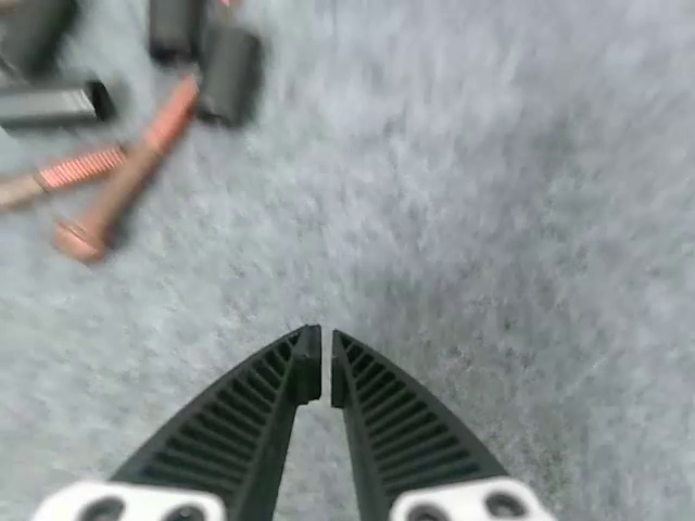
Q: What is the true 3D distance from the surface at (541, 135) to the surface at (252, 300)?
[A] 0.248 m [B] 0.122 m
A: [B]
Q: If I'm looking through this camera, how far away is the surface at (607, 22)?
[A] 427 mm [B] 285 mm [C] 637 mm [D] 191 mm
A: [D]
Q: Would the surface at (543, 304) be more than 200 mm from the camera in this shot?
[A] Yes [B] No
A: [B]
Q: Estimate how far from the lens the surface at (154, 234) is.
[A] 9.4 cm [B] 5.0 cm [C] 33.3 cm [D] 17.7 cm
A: [D]
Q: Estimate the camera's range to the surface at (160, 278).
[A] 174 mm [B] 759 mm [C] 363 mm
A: [A]
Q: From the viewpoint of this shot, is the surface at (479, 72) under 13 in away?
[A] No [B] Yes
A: [B]
